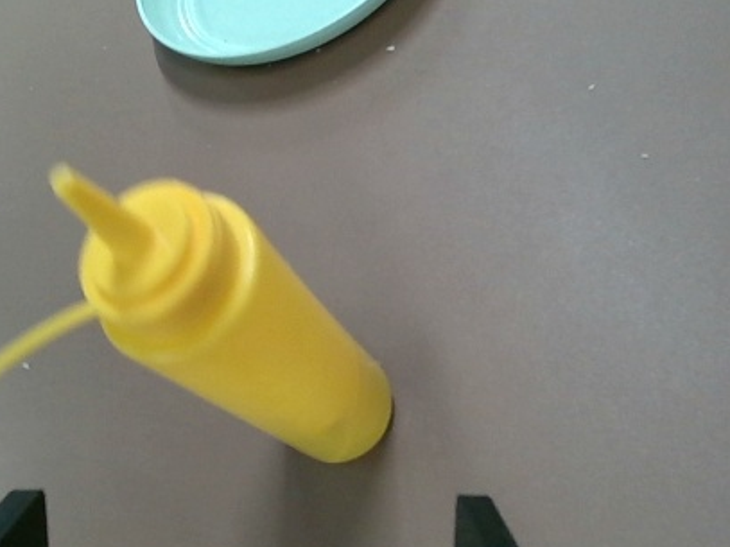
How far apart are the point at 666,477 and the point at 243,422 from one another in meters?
0.17

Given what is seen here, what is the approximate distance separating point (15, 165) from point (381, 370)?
29.6 centimetres

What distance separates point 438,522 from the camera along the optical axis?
0.858ft

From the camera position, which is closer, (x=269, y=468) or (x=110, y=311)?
(x=110, y=311)

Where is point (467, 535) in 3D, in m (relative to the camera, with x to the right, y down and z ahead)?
(0.020, 0.052, 0.140)

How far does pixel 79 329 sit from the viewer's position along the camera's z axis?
35.5cm

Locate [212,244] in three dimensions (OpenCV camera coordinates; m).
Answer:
(-0.036, -0.007, 0.162)

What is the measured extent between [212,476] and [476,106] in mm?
208

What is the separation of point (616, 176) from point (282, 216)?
0.15 meters

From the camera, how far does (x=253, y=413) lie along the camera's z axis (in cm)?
21.0

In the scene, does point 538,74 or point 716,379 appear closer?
point 716,379

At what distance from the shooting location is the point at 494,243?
0.30 metres

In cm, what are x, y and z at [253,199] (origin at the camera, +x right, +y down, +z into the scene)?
(-5.8, -3.8, 35.4)

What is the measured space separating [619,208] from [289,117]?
17.3 centimetres

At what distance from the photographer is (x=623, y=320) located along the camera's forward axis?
0.892ft

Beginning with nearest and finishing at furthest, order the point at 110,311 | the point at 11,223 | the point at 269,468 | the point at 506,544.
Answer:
the point at 506,544 < the point at 110,311 < the point at 269,468 < the point at 11,223

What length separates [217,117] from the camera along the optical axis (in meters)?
0.39

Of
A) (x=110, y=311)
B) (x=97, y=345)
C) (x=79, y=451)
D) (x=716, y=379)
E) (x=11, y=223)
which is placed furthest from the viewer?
(x=11, y=223)

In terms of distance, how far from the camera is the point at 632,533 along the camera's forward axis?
24.2cm

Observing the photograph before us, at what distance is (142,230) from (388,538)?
165 millimetres

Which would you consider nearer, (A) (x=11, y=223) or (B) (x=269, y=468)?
(B) (x=269, y=468)

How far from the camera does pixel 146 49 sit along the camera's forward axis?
434 mm

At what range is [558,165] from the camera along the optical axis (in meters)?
0.31
